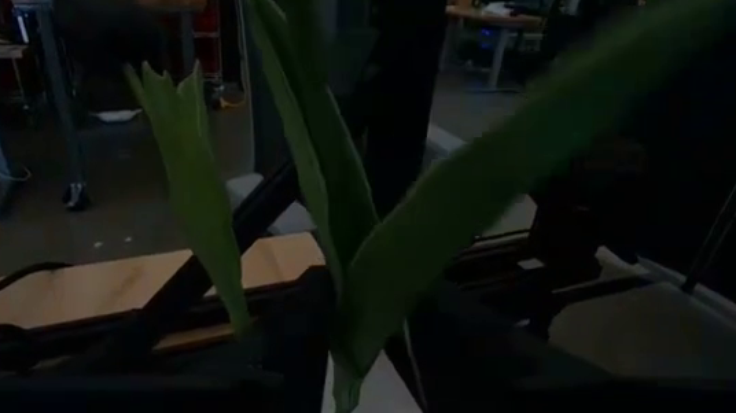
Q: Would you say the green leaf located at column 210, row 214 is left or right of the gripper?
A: Left
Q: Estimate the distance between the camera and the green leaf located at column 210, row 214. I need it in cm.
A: Roughly 17.2 centimetres
